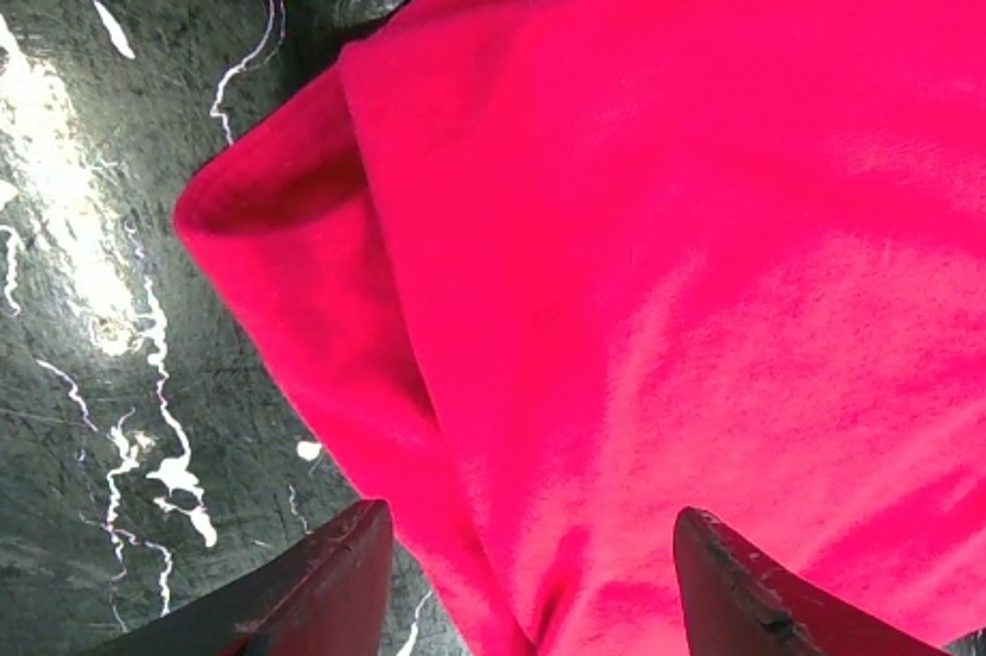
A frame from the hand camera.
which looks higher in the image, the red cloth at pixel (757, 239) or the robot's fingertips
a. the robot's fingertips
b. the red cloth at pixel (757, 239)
b
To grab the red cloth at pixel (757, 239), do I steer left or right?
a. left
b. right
b
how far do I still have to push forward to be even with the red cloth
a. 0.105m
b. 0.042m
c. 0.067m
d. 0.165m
c
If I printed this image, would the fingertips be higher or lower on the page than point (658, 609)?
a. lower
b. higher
b
